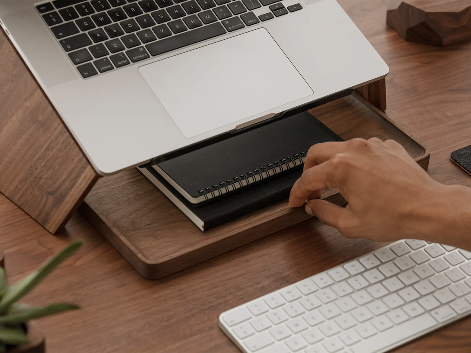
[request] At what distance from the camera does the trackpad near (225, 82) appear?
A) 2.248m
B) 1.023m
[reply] B)
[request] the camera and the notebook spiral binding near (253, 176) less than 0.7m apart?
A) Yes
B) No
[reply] B)
